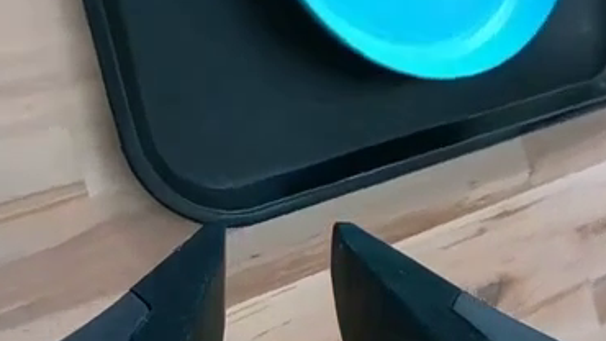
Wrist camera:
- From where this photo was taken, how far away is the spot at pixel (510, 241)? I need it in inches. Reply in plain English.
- Maybe 17.2 inches.
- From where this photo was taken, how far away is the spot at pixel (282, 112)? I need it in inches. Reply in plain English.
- Maybe 13.4 inches.
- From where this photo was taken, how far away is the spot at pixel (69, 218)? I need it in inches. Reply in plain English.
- Maybe 11.2 inches.
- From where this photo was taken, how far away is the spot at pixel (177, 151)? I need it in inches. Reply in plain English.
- Maybe 12.2 inches.
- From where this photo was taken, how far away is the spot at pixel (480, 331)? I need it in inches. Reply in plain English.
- Maybe 2.7 inches.
